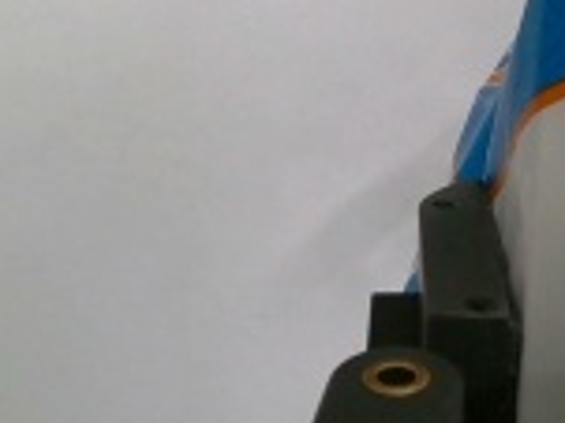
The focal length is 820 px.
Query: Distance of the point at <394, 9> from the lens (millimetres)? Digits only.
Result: 379
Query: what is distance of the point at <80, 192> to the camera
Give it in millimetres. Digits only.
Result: 293
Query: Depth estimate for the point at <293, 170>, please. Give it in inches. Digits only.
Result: 12.4
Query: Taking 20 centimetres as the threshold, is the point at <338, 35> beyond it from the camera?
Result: yes
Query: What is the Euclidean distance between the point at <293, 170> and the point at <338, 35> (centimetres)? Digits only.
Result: 8.0
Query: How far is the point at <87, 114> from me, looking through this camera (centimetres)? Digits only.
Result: 31.4
